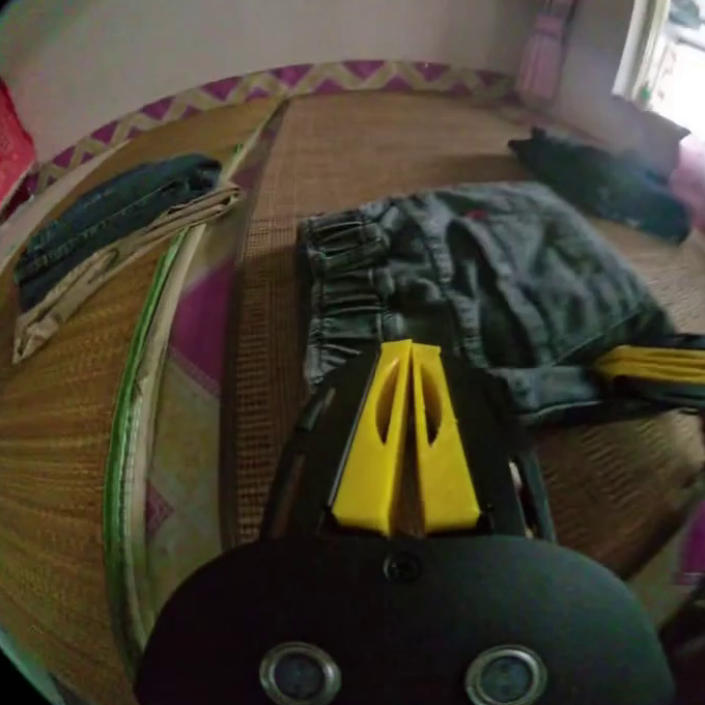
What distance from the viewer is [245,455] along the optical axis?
214 millimetres

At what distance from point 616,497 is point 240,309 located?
393 mm

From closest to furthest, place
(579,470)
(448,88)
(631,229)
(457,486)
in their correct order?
(457,486) < (579,470) < (631,229) < (448,88)

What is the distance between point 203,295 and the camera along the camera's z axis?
13.28 inches

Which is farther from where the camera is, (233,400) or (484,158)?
(484,158)

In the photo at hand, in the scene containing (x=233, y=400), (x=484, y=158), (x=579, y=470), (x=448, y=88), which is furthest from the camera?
(x=448, y=88)

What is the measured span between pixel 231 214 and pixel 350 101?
3.545 feet

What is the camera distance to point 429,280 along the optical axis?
222 mm

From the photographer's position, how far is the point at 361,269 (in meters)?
0.238

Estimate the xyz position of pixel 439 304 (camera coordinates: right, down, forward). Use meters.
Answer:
(0.064, -0.037, 0.212)

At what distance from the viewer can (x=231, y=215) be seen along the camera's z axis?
17.41 inches

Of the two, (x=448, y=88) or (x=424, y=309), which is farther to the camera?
(x=448, y=88)

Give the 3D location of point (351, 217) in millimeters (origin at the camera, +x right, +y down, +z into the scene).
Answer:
(-4, -126, 260)

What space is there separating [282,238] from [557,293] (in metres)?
0.331

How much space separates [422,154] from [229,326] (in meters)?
0.561

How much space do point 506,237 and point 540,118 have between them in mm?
1564

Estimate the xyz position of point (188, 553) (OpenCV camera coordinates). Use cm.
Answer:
(-13.5, 15.1, 18.1)

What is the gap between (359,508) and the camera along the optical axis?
0.213 feet

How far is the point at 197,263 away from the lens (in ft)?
1.237

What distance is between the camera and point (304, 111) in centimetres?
92.5

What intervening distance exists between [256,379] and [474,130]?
0.999 meters

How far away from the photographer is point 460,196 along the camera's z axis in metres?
0.290
